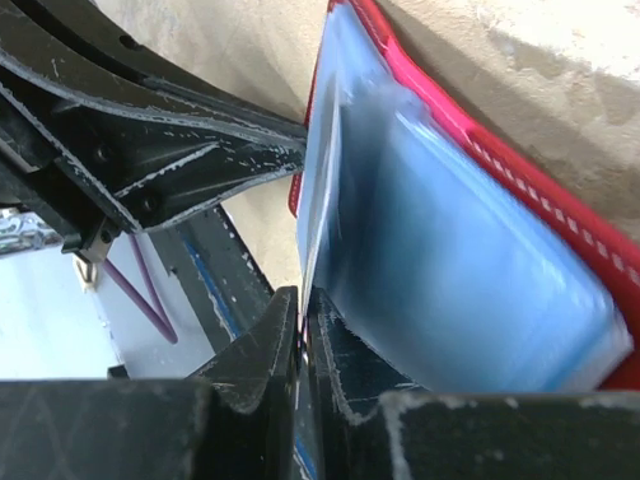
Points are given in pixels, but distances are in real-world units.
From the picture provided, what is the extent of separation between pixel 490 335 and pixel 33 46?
16.5 centimetres

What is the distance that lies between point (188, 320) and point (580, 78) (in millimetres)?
345

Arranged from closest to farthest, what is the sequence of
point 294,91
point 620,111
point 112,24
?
point 620,111 → point 112,24 → point 294,91

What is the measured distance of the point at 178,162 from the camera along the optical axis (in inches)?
7.61

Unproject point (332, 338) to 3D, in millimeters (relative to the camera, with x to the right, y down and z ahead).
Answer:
(3, 20, 101)

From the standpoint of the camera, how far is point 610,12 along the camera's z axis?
106mm

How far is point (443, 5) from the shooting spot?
5.49 inches

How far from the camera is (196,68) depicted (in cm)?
29.1

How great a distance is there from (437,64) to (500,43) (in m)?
0.022

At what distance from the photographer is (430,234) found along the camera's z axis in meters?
0.140

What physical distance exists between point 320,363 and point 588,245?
65 mm

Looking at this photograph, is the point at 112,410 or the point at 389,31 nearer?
the point at 112,410

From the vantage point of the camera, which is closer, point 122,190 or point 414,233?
point 414,233

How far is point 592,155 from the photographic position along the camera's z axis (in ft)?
0.380

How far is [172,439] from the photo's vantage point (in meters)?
0.036

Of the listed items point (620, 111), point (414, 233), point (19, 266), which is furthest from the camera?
point (19, 266)

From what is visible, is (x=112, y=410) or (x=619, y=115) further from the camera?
(x=619, y=115)

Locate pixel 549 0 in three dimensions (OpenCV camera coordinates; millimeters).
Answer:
(53, -55, 116)

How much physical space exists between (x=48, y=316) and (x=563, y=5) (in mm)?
2920

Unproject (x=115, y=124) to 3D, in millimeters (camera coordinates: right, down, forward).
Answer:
(-77, -43, 185)

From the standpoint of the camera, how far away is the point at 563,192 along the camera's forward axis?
11.7 cm

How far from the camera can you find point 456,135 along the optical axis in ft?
0.436

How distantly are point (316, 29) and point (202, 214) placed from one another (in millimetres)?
173
